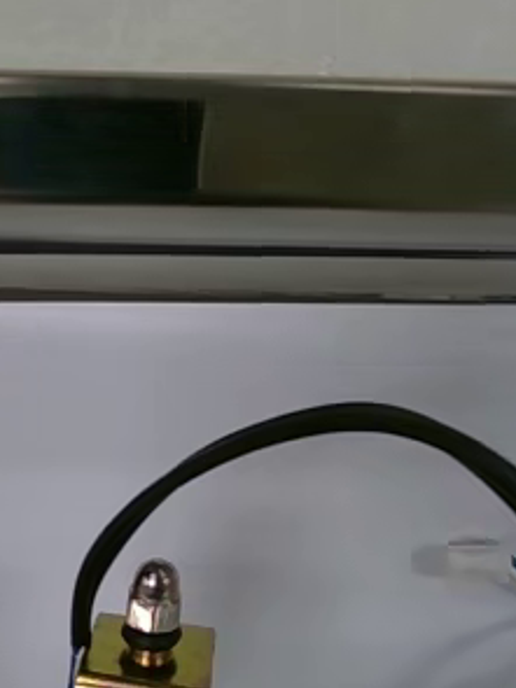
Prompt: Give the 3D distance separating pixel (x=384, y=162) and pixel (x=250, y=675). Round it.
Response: 8 centimetres

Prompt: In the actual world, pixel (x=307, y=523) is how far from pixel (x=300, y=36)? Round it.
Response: 6 centimetres

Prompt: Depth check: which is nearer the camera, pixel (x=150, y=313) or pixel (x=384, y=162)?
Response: pixel (x=384, y=162)

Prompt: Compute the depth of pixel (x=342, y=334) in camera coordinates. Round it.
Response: 13 centimetres

